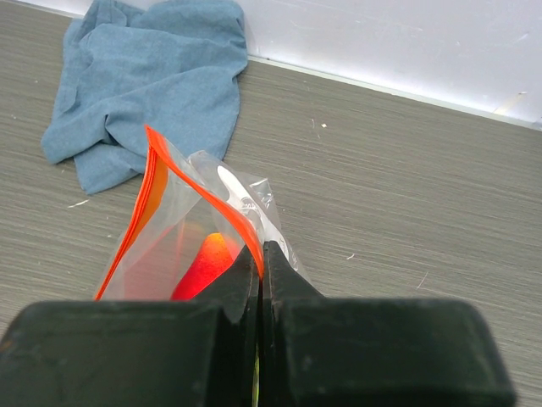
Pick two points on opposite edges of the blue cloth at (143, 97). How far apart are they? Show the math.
True size: about 26.0 cm
Edge pixels: (57, 97), (239, 97)
Size in pixels = 239 - 57 = 182 px
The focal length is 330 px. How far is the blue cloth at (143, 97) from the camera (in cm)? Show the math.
Distance = focal length * true size / size in pixels = 330 * 26.0 / 182 = 47.1 cm
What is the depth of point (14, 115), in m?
0.459
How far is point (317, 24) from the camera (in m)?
0.519
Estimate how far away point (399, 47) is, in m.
0.522
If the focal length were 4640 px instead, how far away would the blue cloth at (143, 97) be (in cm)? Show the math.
Distance = focal length * true size / size in pixels = 4640 * 26.0 / 182 = 662.9 cm
